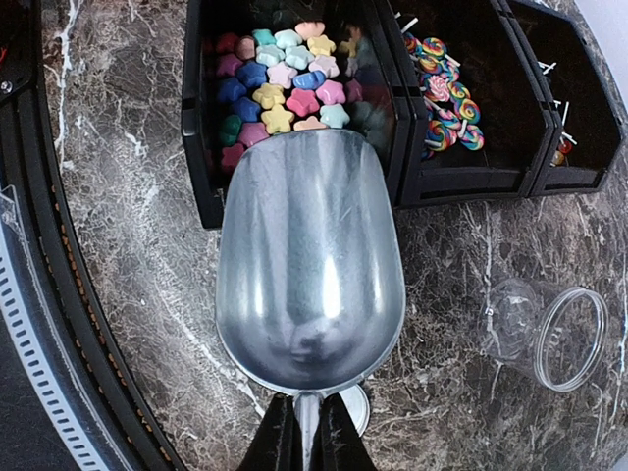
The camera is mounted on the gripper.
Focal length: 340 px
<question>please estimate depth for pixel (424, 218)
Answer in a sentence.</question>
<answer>The picture puts pixel (424, 218) at a depth of 280 millimetres.</answer>
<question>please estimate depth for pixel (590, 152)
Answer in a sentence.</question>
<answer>The picture puts pixel (590, 152) at a depth of 244 millimetres.</answer>
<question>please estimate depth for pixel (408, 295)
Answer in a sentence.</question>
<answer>The picture puts pixel (408, 295) at a depth of 279 millimetres.</answer>
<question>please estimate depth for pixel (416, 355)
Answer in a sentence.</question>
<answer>The picture puts pixel (416, 355) at a depth of 280 millimetres.</answer>
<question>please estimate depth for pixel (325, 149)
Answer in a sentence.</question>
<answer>The picture puts pixel (325, 149) at a depth of 119 millimetres.</answer>
